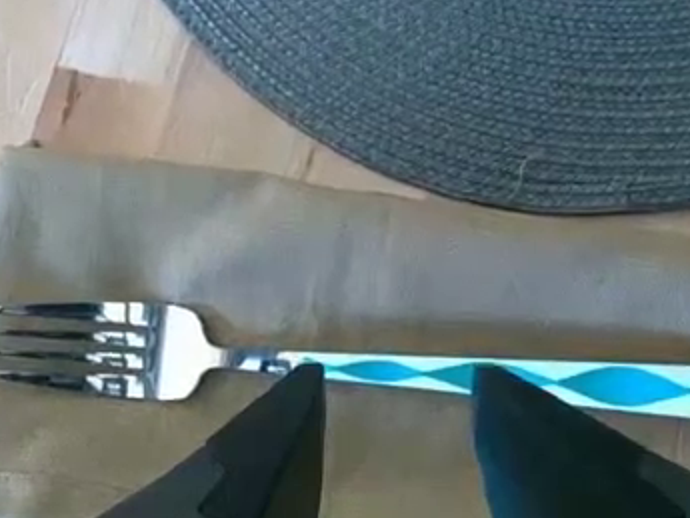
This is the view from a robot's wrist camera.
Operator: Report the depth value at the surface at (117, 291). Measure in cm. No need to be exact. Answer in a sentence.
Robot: Looking through the camera, the surface at (117, 291) is about 20 cm away.
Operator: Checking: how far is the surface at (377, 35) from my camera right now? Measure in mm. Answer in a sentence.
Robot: The z-distance from the camera to the surface at (377, 35) is 216 mm.
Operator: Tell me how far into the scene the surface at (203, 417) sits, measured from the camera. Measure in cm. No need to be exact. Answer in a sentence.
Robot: From where the picture was taken, the surface at (203, 417) is about 19 cm away.
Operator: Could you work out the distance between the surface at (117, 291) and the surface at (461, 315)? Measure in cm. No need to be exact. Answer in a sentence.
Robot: The vector from the surface at (117, 291) to the surface at (461, 315) has a length of 10 cm.
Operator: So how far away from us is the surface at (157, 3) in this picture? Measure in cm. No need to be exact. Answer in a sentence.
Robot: In camera coordinates, the surface at (157, 3) has a depth of 22 cm.
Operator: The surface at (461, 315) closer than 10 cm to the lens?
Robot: no
